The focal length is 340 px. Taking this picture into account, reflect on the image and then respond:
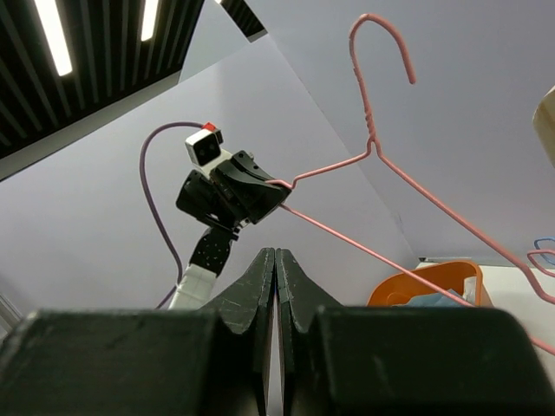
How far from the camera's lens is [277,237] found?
1041 millimetres

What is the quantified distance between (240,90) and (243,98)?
25mm

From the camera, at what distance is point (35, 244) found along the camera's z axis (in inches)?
31.20

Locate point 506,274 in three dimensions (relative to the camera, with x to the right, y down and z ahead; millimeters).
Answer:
(617, 180, 902)

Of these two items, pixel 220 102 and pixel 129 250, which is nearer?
pixel 129 250

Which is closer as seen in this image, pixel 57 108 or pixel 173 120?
pixel 173 120

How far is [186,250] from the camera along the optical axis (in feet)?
3.07

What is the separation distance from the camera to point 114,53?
2936mm

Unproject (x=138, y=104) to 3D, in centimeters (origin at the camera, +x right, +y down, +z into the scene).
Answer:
(-150.4, -112.1, 371.3)

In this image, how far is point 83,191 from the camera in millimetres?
843

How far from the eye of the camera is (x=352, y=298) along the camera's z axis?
113.0 cm

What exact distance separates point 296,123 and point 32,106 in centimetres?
285.3

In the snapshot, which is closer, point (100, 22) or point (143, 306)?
point (143, 306)

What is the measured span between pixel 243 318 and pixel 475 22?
31.87 inches

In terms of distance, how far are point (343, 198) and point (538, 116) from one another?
1.00 m

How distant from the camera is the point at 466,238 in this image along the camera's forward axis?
1.03 meters

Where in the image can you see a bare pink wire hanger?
(370, 123)

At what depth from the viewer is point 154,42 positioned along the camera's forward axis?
3.14 meters
